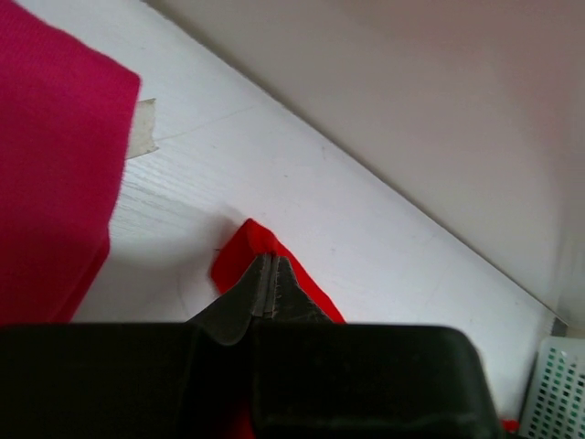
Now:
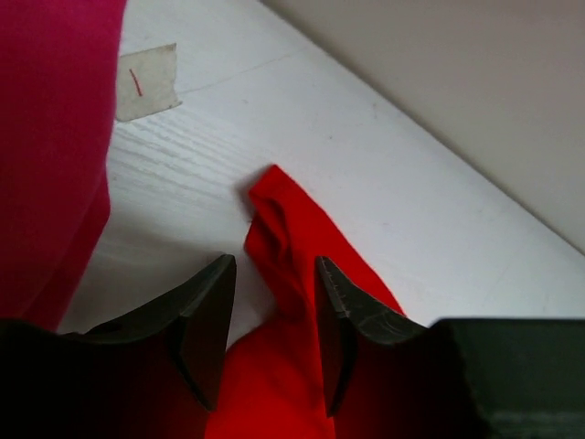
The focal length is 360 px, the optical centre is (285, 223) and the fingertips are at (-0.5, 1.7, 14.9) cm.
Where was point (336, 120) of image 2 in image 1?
[292, 161]
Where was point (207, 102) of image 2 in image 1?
[180, 147]
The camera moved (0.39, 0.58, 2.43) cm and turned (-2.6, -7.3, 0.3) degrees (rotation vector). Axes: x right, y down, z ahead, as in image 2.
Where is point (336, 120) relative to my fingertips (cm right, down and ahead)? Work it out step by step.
In image 1: (292, 161)
Lens distortion: small
Without the rotation = (292, 161) rotated by (2.6, 7.3, -0.3) degrees = (338, 143)
Parallax in y = 143 − 120 = 23 px
Pixels from centre = 143 − 223 = -80 px
Depth = (focal length × move down − pixels from centre × move ahead) ÷ parallax = (360 × 0.58 − (-80) × 2.43) ÷ 23 = (208.8 − (-194.4)) ÷ 23 = 403.2 ÷ 23 = 17.5 cm
Right of the camera = (x − centre x) × depth ÷ focal length = (336 − 285) × 17.5 ÷ 360 = 2.5 cm
Down from the camera = (y − centre y) × depth ÷ focal length = (120 − 223) × 17.5 ÷ 360 = -5.0 cm
Offset = (right, down, depth) − fingertips = (2.5, -5.0, 17.5) − (-0.5, 1.7, 14.9) = (3.0, -6.7, 2.6) cm
Between the fingers? no
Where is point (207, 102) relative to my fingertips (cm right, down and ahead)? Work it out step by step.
In image 1: (180, 147)
Lens distortion: small
Without the rotation = (180, 147) rotated by (2.6, 7.3, -0.3) degrees = (227, 133)
Parallax in y = 133 − 102 = 31 px
Pixels from centre = 133 − 223 = -90 px
Depth = (focal length × move down − pixels from centre × move ahead) ÷ parallax = (360 × 0.58 − (-90) × 2.43) ÷ 31 = (208.8 − (-218.7)) ÷ 31 = 427.5 ÷ 31 = 13.8 cm
Right of the camera = (x − centre x) × depth ÷ focal length = (207 − 285) × 13.8 ÷ 360 = -3.0 cm
Down from the camera = (y − centre y) × depth ÷ focal length = (102 − 223) × 13.8 ÷ 360 = -4.6 cm
Offset = (right, down, depth) − fingertips = (-3.0, -4.6, 13.8) − (-0.5, 1.7, 14.9) = (-2.5, -6.3, -1.1) cm
Between the fingers? no
